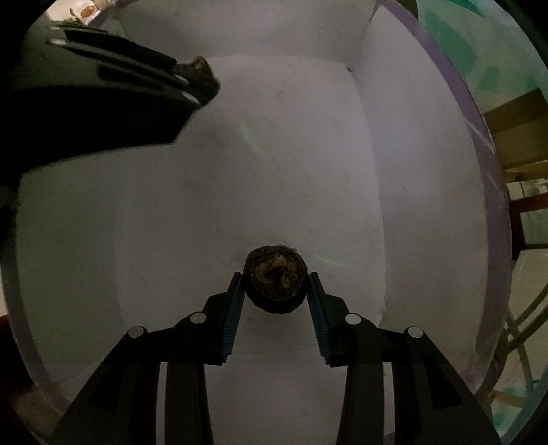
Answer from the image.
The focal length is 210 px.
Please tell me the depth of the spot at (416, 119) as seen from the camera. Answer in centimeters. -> 11.0 cm.
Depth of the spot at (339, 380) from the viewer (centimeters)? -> 15.6 cm.
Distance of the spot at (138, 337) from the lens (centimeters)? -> 6.0 cm.
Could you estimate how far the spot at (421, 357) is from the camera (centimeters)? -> 5.0 cm.
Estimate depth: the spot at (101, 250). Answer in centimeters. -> 14.1 cm.
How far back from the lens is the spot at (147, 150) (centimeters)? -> 16.7 cm.
